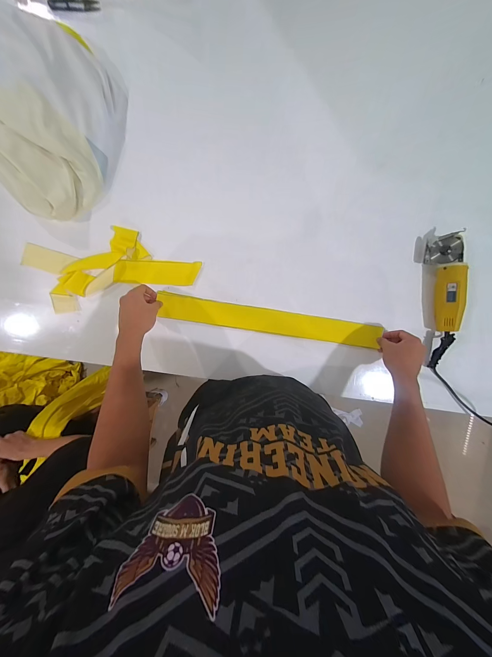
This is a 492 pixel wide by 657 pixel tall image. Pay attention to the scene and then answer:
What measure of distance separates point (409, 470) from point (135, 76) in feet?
3.43

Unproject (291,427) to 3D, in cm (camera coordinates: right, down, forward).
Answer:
(6.2, 13.4, 32.3)

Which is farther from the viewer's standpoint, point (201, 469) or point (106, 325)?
point (106, 325)

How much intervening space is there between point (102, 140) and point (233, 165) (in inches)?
12.45

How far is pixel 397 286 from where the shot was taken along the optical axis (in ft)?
2.09

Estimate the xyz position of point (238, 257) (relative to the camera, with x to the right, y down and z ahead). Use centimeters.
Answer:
(-2.0, -18.7, 63.3)

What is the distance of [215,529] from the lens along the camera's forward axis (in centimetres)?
18.9

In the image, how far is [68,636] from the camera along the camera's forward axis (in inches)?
5.74

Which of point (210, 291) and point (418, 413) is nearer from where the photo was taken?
point (418, 413)

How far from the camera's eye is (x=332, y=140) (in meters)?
0.58

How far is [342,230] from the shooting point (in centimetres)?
61.9

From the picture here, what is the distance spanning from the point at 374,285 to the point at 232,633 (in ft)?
2.24

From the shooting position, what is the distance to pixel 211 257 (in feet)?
2.06

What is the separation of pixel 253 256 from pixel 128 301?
1.075ft

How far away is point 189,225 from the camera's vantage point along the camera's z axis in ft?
2.03

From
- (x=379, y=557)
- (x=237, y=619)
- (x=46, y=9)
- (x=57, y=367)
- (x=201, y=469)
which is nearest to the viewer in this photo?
(x=237, y=619)

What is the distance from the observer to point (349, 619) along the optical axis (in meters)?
0.15

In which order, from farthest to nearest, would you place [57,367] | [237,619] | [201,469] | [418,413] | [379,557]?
1. [57,367]
2. [418,413]
3. [201,469]
4. [379,557]
5. [237,619]

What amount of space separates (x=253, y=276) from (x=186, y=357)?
0.28 m

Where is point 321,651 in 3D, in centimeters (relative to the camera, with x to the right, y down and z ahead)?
(4.4, 18.9, 14.0)

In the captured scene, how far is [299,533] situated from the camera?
7.82 inches

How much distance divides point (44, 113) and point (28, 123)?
42mm

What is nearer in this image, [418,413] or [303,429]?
[303,429]
